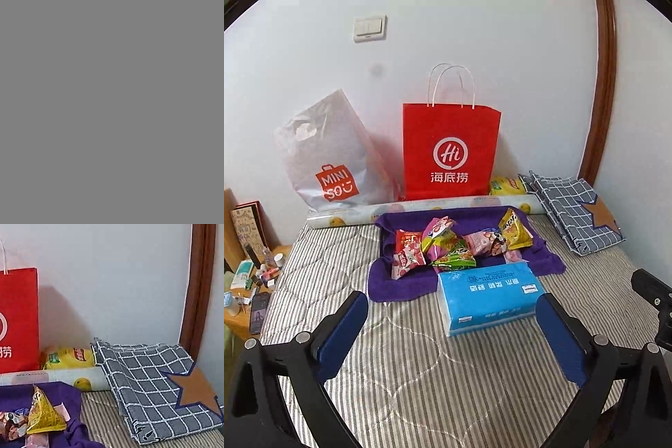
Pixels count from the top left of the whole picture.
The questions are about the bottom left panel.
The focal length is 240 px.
<question>Which of point (61, 340) and point (78, 420) is the camera farther from?</question>
<answer>Point (61, 340)</answer>
<question>Which of point (177, 269) and point (193, 441) is the camera farther from?</question>
<answer>Point (177, 269)</answer>
<question>Which of point (134, 413) and point (86, 326) is the camera farther from?</question>
<answer>Point (86, 326)</answer>
<question>Q: distance between point (180, 239) and point (177, 269)? No need to be exact.</question>
<answer>~0.10 metres</answer>
